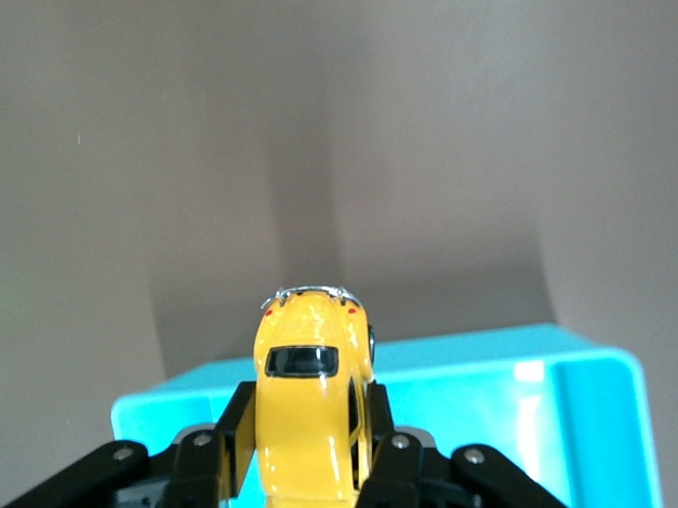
**Question:** Please tell me the depth of pixel (x=292, y=405) as seen from the camera. [mm] Just the number.
**Answer:** 146

**Question:** In the actual world, pixel (x=292, y=405) is how far from pixel (x=40, y=184) in mm? Just the number.
**Answer:** 382

**Question:** what is distance of pixel (x=104, y=138) to the camera
[mm] Just the number.
**Answer:** 376

**Question:** camera to pixel (x=40, y=184) distance pls
[mm] Just the number.
**Answer:** 393

**Question:** If I drew a straight line from pixel (x=160, y=144) to pixel (x=104, y=138), how long would it be in mm? Just the number.
**Answer:** 57

**Question:** Pixel (x=160, y=144) — depth in mm? Just the number.
**Answer:** 365

**Question:** How far is pixel (x=191, y=141) from me, looking through this camera in mm? Just the number.
**Answer:** 359

